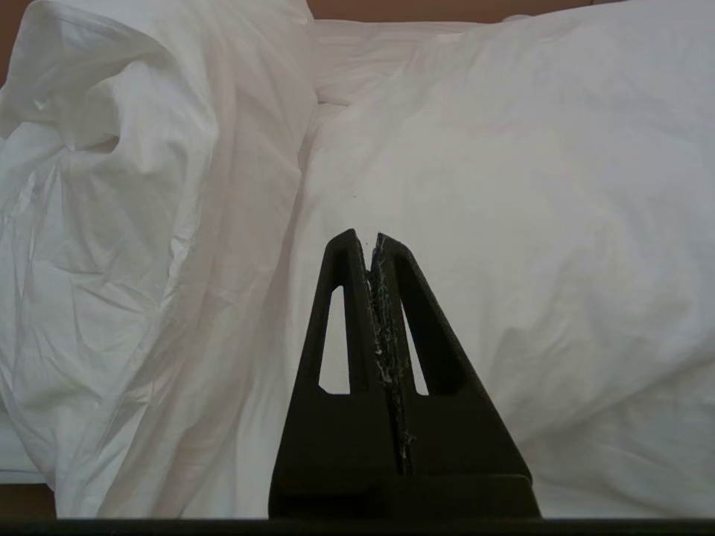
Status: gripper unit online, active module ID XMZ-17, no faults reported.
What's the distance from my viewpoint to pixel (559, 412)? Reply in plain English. Maybe 33.9 centimeters.
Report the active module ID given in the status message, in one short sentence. The active module ID is XMZ-17.
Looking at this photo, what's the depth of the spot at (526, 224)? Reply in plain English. The depth is 35.4 centimeters.
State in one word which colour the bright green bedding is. White
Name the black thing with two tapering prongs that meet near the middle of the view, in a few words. A robot gripper
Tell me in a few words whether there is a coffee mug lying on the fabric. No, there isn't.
